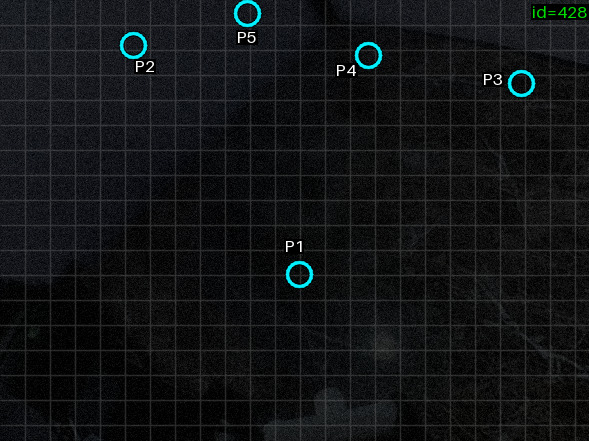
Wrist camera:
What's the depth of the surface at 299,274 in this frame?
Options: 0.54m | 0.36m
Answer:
0.54m
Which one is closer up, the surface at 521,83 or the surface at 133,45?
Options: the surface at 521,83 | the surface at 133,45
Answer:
the surface at 521,83
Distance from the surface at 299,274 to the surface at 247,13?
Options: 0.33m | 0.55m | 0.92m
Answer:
0.55m
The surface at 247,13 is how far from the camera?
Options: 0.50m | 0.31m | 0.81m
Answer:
0.81m
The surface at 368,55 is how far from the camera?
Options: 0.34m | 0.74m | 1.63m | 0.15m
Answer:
0.74m
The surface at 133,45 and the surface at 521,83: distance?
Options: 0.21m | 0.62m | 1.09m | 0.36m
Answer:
0.62m
